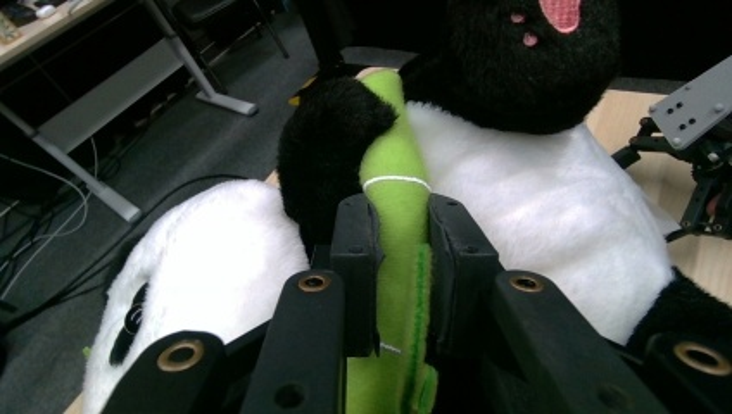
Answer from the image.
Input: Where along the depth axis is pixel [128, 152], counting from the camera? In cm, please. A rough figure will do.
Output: 203 cm.
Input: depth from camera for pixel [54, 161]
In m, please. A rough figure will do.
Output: About 1.73 m from the camera.
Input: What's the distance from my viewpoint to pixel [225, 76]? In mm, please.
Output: About 2316 mm.
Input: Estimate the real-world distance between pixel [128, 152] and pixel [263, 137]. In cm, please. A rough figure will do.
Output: About 84 cm apart.
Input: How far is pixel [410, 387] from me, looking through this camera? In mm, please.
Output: Depth: 89 mm.
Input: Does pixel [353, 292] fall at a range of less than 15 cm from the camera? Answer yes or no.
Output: Yes.
